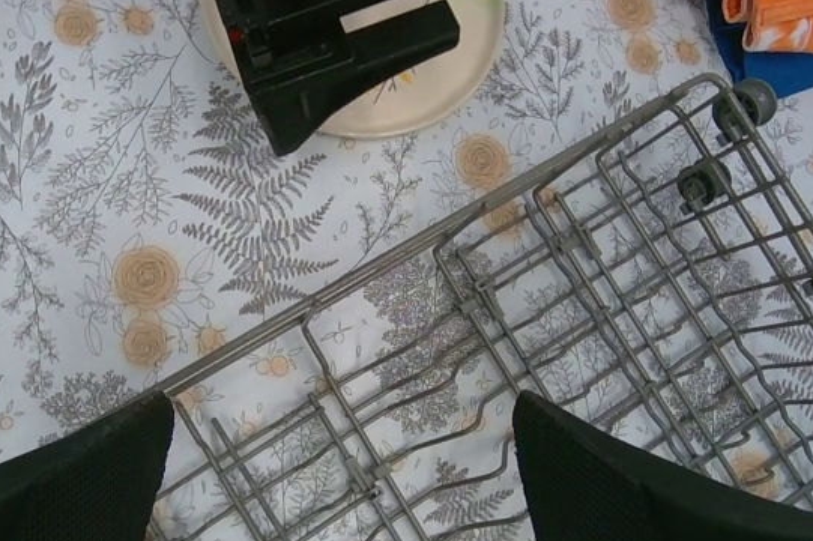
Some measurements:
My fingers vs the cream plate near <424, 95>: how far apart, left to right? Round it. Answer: right by 5 centimetres
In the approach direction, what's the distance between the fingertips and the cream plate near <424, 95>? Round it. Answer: approx. 31 centimetres
